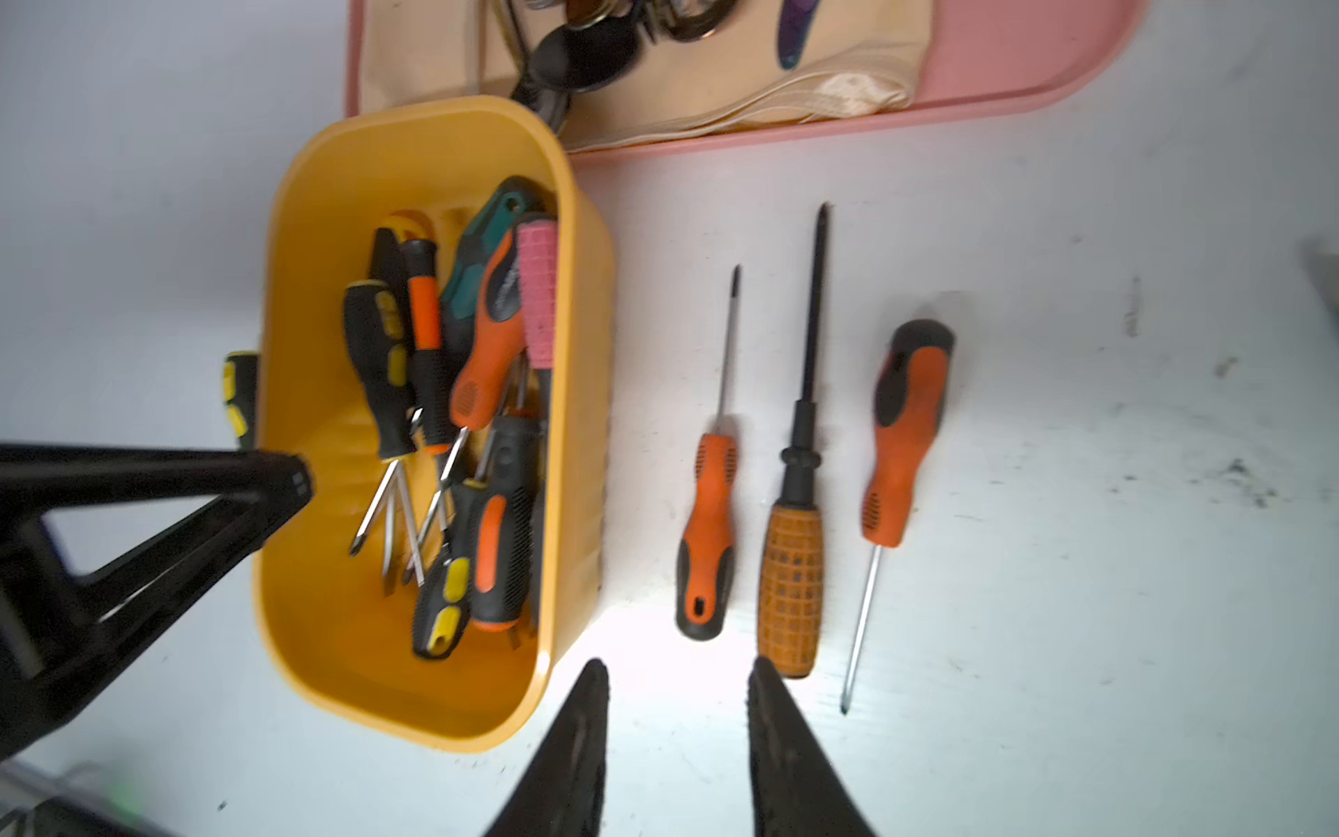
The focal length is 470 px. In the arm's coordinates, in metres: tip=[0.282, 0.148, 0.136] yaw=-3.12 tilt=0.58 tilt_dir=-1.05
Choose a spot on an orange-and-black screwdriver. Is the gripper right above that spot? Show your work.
Orange-and-black screwdriver: pixel (913, 379)
Where the gripper would land: (756, 545)
Gap right in the image ≈ 0.061 m
Gap up in the image ≈ 0.068 m
Image right, in the arm's axes = (cos(yaw), sin(yaw)) = (cos(-3.12), sin(-3.12)) = (-1.000, -0.022)
Image up, in the arm's axes = (-sin(yaw), cos(yaw)) = (0.022, -1.000)
Move = gap right · image right + gap up · image up = 0.061 · (-1.000, -0.022) + 0.068 · (0.022, -1.000) = (-0.060, -0.069) m
New position = tip + move = (0.282, 0.148) + (-0.060, -0.069) = (0.222, 0.079) m
Distance to move = √((-0.060)² + (-0.069)²) = 0.091 m
Lined up (within 0.02 m)? 0.091 ≥ 0.02, so no
